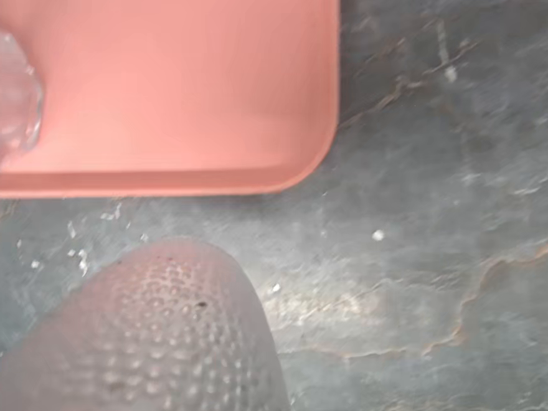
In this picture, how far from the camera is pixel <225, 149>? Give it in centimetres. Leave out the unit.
20.2
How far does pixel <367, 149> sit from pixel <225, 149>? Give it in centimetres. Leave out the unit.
6.8
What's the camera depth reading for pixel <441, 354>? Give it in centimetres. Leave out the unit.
21.6
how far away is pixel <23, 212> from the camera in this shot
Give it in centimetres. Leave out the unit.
22.2
